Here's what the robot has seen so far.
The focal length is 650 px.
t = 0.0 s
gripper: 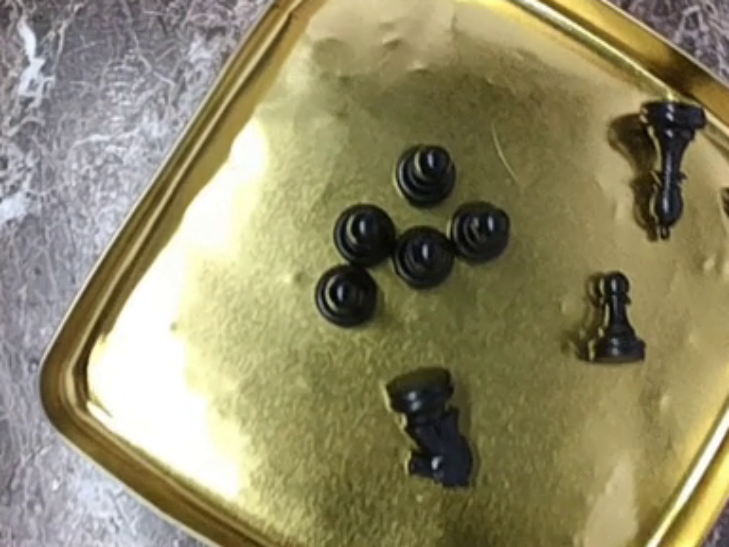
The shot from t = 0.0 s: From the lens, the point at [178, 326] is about 17 centimeters away.
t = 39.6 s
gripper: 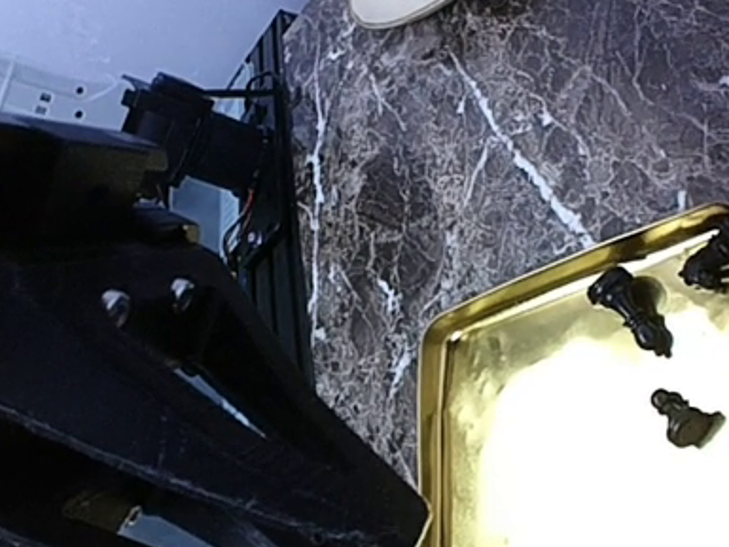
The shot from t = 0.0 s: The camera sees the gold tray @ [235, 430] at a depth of 16 centimeters.
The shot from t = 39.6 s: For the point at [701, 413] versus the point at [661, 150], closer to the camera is the point at [701, 413].
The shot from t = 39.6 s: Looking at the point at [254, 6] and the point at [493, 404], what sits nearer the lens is the point at [493, 404].
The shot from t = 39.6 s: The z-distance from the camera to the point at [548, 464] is 25 centimeters.
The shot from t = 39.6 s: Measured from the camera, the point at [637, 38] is 27 centimeters away.
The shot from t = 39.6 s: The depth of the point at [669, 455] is 21 centimeters.
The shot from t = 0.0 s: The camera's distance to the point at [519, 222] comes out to 17 centimeters.
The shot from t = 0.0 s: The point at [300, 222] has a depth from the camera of 17 centimeters.
